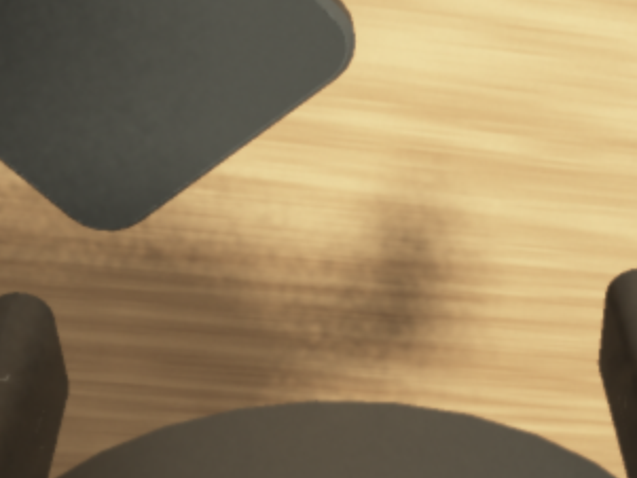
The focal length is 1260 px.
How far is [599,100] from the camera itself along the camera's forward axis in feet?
0.859

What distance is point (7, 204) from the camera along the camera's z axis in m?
0.272

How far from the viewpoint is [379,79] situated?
0.257 meters

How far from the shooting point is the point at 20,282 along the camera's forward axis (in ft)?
0.936

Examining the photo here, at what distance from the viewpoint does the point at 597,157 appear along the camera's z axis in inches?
10.66

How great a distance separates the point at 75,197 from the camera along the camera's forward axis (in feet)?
0.859

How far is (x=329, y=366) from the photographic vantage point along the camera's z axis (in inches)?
12.02
